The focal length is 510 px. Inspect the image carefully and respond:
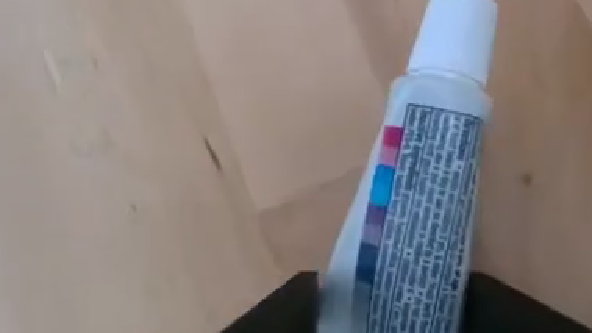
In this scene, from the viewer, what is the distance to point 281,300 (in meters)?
0.089

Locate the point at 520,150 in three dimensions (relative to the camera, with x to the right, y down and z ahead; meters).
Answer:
(0.049, -0.003, 0.106)

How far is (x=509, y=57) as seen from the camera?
0.112m

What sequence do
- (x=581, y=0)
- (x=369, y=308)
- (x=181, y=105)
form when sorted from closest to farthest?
(x=369, y=308)
(x=581, y=0)
(x=181, y=105)

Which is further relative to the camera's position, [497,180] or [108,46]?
[108,46]

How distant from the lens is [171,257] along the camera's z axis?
0.121 metres

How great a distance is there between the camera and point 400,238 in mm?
90

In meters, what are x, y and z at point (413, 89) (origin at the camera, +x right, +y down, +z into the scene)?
(0.022, -0.014, 0.096)

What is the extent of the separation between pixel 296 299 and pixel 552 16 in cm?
8.5

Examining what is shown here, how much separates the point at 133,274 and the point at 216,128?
0.130 feet

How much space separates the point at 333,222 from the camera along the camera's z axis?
0.368ft

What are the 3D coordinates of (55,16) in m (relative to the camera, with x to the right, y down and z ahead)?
(-0.066, -0.041, 0.151)

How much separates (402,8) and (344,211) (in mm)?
51

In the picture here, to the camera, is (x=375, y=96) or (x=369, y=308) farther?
(x=375, y=96)

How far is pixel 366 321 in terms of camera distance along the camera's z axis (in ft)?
0.294

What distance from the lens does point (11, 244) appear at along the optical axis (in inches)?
5.25

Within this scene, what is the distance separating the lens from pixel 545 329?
0.232 feet

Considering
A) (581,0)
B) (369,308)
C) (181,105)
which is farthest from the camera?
(181,105)

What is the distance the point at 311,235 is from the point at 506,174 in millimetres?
45

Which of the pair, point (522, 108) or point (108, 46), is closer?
point (522, 108)

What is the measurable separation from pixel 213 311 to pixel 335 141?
4.8cm

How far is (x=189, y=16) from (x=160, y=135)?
0.108ft

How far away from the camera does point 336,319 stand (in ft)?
0.304
